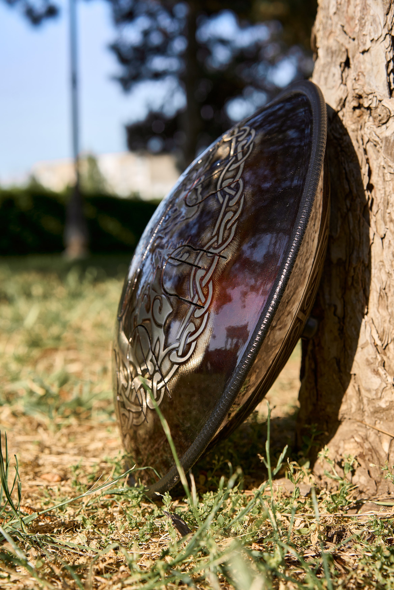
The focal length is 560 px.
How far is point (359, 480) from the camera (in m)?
0.748
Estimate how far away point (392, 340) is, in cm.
73.3
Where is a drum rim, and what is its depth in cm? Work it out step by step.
Pixel: (277, 287)
Edges: (171, 487), (322, 95)
Size in the image = sqrt((322 - 171)^2 + (487 - 95)^2) = 420 px
Real size ≈ 48.2 cm
Distance from the camera = focal length * real size / size in the image = 560 * 48.2 / 420 = 64.3 cm
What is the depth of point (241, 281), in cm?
65.1
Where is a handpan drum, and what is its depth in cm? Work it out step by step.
Pixel: (223, 282)
Edges: (152, 492), (305, 82)
Size in the image = sqrt((305 - 152)^2 + (492 - 82)^2) = 438 px
Real size ≈ 52.9 cm
Distance from the camera = focal length * real size / size in the image = 560 * 52.9 / 438 = 67.6 cm
